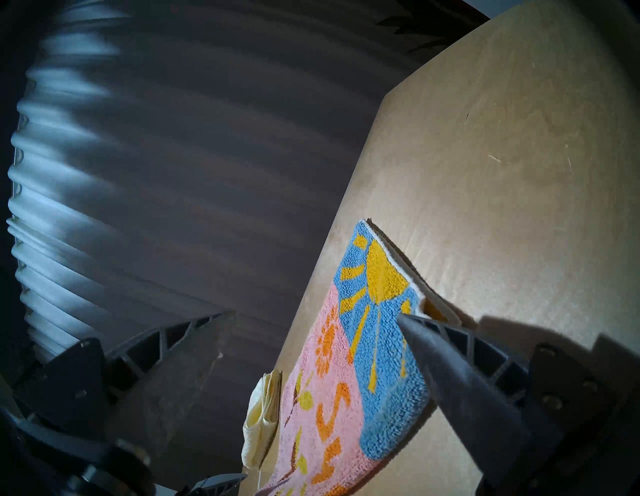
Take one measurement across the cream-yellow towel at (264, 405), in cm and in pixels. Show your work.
True size ≈ 23.5 cm
Endpoints: (249, 468), (273, 370)
Size in the image = √((273 - 249)² + (468 - 370)²) = 101 px
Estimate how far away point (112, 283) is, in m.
1.269
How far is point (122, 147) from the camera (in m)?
1.021
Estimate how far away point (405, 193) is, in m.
0.269
